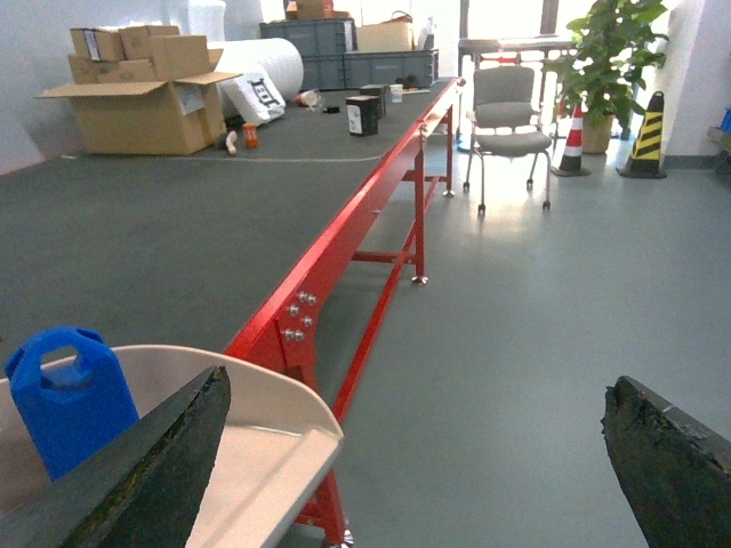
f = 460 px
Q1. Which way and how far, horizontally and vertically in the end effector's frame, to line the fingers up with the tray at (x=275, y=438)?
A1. Shift 7 cm left and 14 cm down.

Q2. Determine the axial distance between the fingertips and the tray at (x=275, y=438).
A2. 11 cm forward.

